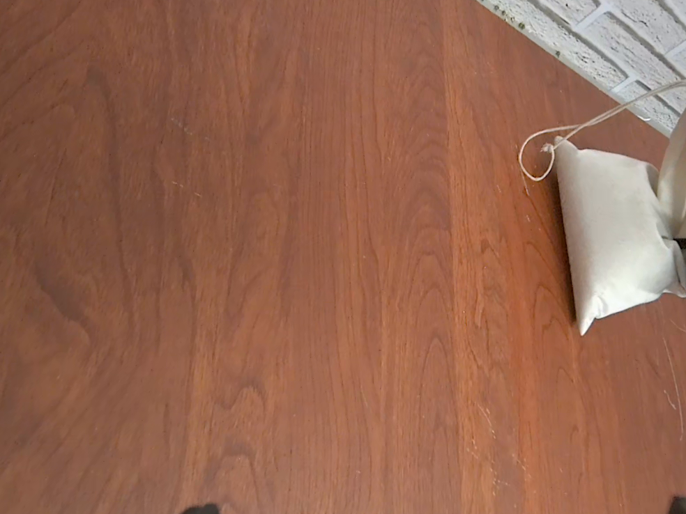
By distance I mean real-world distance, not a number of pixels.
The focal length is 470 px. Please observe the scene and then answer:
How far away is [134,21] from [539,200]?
0.36m

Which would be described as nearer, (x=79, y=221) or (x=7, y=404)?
(x=7, y=404)

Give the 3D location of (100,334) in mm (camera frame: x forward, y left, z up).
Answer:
(259, 111, -35)

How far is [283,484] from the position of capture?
0.27 metres

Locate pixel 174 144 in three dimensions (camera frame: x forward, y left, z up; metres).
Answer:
(0.301, 0.092, 0.061)

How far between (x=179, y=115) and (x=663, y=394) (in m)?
0.53

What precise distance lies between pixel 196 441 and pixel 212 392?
0.91 inches

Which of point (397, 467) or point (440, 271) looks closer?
point (397, 467)

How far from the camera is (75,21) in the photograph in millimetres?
297

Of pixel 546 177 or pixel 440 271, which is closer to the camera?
pixel 440 271

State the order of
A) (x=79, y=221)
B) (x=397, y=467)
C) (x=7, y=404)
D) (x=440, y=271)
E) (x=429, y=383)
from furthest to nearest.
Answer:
(x=440, y=271), (x=429, y=383), (x=397, y=467), (x=79, y=221), (x=7, y=404)

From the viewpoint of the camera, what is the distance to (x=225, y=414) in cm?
27.1

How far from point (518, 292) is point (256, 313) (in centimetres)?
23.3

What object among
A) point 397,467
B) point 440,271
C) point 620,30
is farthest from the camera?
point 620,30

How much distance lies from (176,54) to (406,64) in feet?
0.61

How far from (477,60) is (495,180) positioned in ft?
0.42

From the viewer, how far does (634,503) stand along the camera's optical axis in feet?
1.30

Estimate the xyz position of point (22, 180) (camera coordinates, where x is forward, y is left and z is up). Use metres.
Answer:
(0.264, 0.146, 0.035)

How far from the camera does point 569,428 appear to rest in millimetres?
386

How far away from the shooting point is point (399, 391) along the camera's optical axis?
320 mm

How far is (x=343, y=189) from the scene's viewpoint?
1.133 feet

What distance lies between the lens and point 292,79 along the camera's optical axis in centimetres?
35.2

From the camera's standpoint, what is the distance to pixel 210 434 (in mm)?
265
